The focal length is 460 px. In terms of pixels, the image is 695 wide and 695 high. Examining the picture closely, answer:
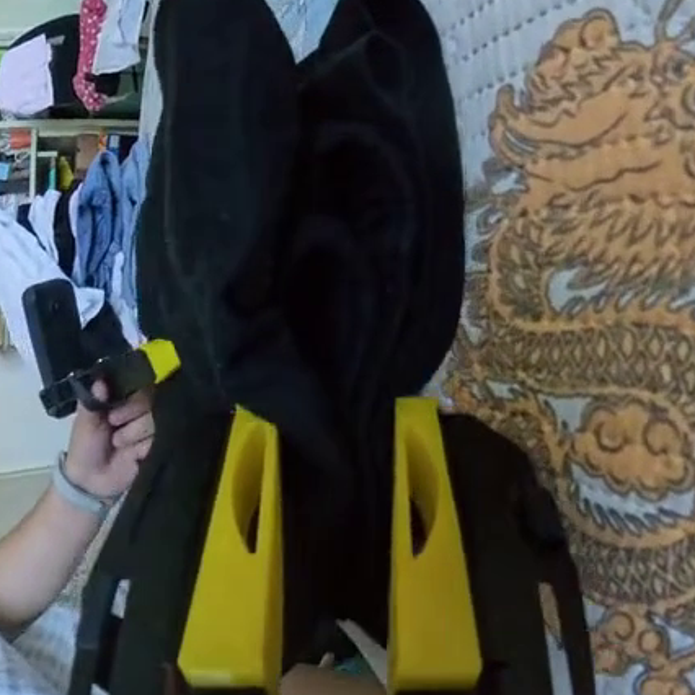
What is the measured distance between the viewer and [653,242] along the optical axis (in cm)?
8.1

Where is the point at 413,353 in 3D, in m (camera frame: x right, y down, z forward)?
(0.019, 0.001, 0.129)

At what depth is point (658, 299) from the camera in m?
0.081

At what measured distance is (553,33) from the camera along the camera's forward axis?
0.302 feet

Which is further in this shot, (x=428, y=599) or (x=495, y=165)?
(x=495, y=165)

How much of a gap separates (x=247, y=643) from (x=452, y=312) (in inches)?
3.95

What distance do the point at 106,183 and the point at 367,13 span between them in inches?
26.44

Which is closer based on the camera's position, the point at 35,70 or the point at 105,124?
the point at 35,70

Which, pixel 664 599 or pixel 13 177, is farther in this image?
pixel 13 177

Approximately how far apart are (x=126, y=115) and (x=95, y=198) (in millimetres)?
1840

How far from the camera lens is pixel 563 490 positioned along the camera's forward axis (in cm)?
10.3

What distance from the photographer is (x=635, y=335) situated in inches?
3.38

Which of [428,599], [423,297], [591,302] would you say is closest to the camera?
[428,599]

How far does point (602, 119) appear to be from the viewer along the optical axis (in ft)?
0.283

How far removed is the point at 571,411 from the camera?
0.330 feet

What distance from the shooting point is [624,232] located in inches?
3.39

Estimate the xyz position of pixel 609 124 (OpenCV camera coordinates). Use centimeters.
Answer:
(5.7, -5.0, 8.5)

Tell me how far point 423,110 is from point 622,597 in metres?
0.139

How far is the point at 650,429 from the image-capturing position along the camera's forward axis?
0.083 meters

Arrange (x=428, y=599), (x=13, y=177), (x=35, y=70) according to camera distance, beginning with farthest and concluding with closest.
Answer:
(x=13, y=177) > (x=35, y=70) > (x=428, y=599)

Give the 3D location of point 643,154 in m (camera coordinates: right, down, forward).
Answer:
(0.060, -0.041, 0.079)

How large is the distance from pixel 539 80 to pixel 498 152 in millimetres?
22

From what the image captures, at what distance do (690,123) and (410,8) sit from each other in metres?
0.096
